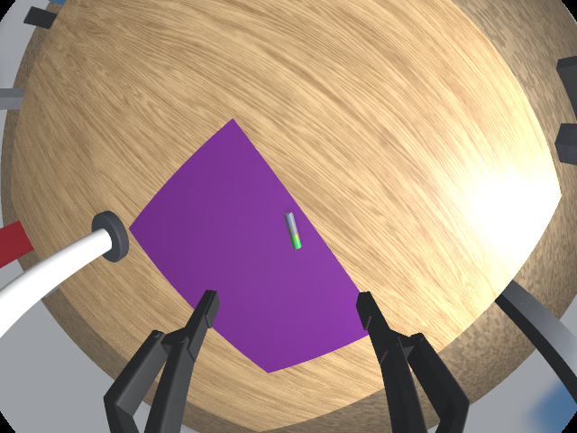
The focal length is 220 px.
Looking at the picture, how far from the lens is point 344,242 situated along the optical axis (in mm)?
260

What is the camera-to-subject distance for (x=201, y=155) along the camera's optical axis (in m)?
0.243

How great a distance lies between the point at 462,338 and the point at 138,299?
2101 mm

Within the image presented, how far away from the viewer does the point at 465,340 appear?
117.7cm

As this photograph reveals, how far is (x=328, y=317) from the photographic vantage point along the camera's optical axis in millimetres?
295

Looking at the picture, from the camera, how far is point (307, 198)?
0.249 m

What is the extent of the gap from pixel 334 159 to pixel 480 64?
0.933 ft

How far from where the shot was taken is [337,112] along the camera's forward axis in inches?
8.57

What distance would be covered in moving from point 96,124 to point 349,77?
393 millimetres

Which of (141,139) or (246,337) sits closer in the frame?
(141,139)

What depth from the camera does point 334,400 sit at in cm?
37.5

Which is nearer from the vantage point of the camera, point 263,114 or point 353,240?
point 263,114

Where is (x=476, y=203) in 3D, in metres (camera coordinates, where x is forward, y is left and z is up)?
(0.227, -0.269, 0.019)

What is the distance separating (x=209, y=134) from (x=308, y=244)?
0.591ft

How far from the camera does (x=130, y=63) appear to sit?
20.9 centimetres

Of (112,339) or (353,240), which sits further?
(112,339)

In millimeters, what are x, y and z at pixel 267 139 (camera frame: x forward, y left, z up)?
(233, 24, 87)
